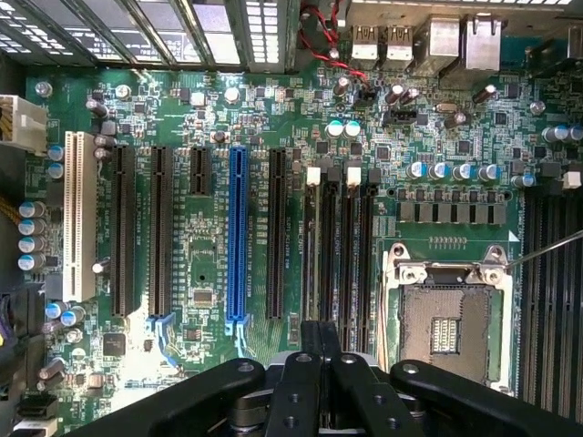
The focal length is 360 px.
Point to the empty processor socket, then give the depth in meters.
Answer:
[446, 309], 0.198 meters

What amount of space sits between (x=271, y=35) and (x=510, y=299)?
188 mm

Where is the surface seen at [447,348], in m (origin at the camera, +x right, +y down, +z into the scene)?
(0.088, 0.070, 0.199)

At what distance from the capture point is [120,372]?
19.5 centimetres

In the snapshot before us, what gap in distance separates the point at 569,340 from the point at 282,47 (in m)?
0.22

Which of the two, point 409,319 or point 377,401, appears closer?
point 377,401

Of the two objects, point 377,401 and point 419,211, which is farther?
point 419,211

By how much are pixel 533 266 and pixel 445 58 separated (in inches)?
4.90

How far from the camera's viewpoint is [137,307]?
0.19 m

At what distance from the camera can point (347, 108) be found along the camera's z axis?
0.645 ft

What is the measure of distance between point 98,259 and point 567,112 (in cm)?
27.4

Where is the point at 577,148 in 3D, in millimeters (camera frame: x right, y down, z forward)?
(163, -42, 201)

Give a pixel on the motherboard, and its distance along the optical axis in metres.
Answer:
(210, 118), 0.194 metres

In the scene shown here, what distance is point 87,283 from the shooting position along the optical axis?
18.3cm

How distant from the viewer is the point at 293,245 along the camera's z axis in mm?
197

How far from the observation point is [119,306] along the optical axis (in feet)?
0.61

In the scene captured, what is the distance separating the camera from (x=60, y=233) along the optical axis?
191 millimetres

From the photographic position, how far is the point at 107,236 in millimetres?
194

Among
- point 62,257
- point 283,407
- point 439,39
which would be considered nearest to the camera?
point 283,407
